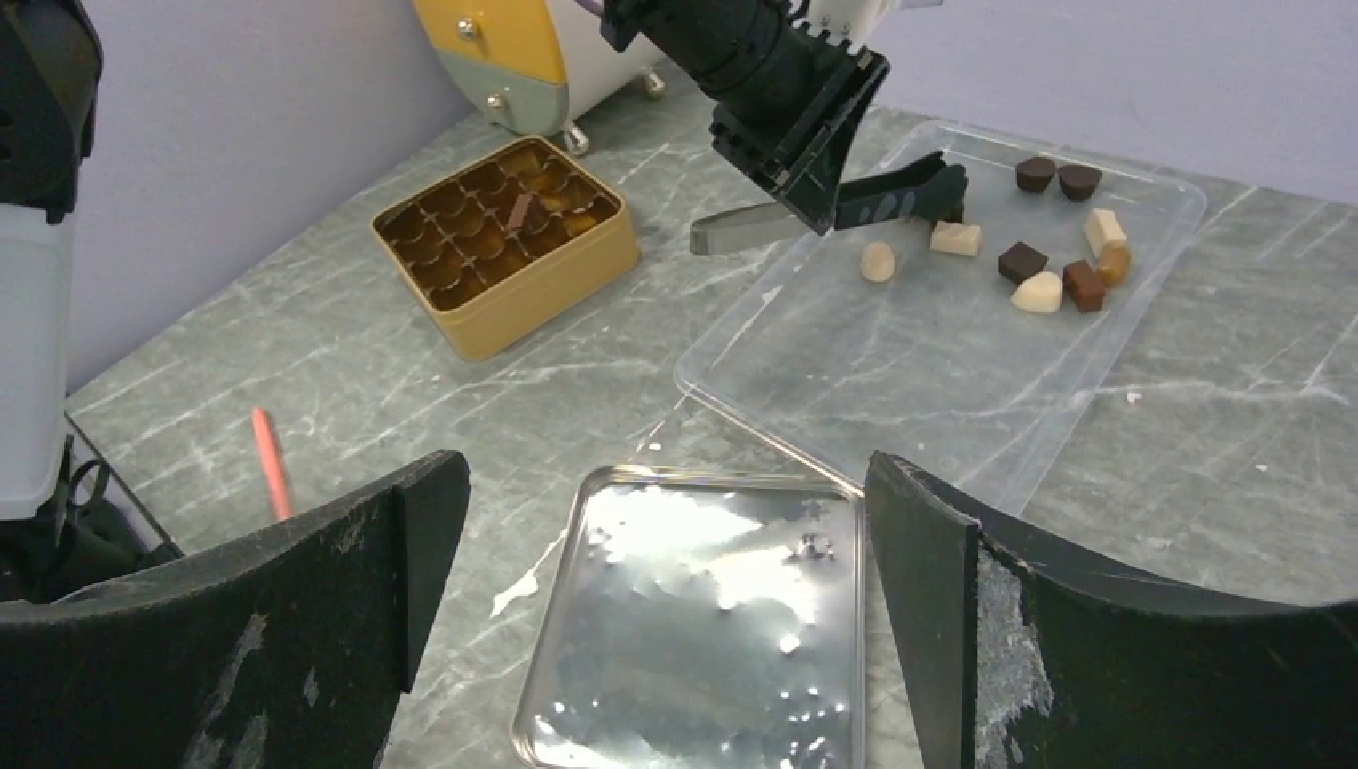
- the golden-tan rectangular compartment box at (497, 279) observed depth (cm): 57.2
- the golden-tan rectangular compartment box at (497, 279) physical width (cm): 18.5
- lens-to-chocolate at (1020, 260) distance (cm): 51.6
